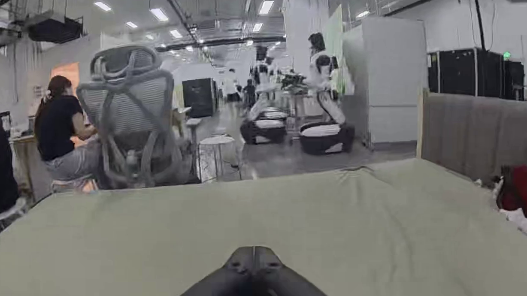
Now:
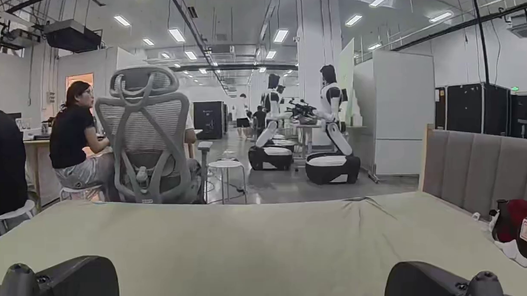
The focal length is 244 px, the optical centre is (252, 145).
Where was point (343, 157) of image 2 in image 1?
[337, 126]
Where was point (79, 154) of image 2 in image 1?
[67, 144]
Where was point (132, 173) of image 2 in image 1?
[121, 158]
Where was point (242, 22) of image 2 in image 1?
out of view
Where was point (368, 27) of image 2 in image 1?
out of view
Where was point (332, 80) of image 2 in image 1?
[321, 47]
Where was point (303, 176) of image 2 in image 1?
[297, 148]
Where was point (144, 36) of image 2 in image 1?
[127, 19]
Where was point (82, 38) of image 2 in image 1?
[63, 28]
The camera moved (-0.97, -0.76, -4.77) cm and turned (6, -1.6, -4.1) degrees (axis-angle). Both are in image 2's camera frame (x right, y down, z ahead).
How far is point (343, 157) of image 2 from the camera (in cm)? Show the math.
Match in image 1: (337, 126)
Lens distortion: small
Without the rotation = (337, 126) rotated by (-6, 1.6, 4.1) degrees = (345, 158)
Parallax in x = 345 - 343 = 2 px, too small to triangulate
Depth ≈ 299.3 cm
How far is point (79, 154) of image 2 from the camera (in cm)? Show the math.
Match in image 1: (67, 144)
Lens distortion: too large to triangulate
Depth ≈ 136.2 cm
